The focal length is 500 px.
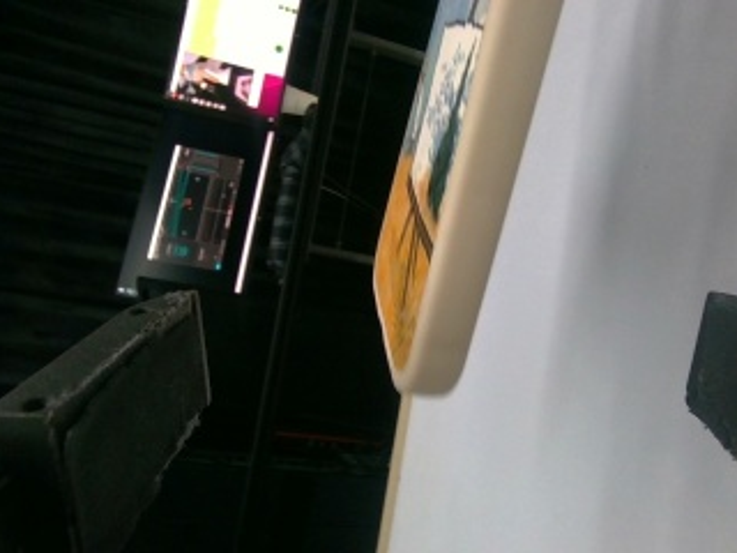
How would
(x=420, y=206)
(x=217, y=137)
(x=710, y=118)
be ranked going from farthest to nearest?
(x=217, y=137), (x=710, y=118), (x=420, y=206)

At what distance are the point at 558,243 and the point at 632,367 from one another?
0.276ft

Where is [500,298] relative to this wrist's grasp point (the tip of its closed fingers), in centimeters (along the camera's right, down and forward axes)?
(6.5, 0.6, 19.3)

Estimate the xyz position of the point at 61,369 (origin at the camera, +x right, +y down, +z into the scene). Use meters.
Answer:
(-0.039, 0.012, 0.066)

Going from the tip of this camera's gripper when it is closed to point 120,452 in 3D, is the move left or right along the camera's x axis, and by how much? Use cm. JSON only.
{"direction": "left", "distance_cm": 5.1}

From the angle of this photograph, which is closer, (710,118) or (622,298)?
(710,118)

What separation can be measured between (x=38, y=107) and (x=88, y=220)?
18.20 inches

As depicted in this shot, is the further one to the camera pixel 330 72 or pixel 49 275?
pixel 49 275

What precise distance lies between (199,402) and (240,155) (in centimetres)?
172.9

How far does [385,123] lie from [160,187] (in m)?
0.863

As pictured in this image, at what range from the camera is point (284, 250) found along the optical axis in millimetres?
1243

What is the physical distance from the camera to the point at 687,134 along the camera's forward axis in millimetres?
181

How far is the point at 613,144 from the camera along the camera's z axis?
224 millimetres

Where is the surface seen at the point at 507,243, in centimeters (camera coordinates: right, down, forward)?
(8.8, -2.1, 30.9)

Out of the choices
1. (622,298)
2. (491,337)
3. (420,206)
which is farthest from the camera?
(491,337)

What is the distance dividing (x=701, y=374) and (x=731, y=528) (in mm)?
107

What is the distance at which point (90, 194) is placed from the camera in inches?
76.95

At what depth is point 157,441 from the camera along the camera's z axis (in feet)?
0.258

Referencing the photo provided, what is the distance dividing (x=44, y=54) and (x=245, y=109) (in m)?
0.877

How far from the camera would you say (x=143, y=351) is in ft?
0.246

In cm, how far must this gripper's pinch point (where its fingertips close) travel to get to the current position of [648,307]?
11.8

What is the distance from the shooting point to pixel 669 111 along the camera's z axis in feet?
0.633

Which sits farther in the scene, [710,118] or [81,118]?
[81,118]

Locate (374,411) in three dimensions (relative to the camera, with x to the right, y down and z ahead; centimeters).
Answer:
(2.2, 42.9, 159.3)

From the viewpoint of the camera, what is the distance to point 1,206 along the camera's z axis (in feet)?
6.297

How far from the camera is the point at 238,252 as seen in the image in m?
1.695

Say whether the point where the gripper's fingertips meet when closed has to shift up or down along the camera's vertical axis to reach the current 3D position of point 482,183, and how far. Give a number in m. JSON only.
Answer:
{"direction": "up", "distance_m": 0.024}
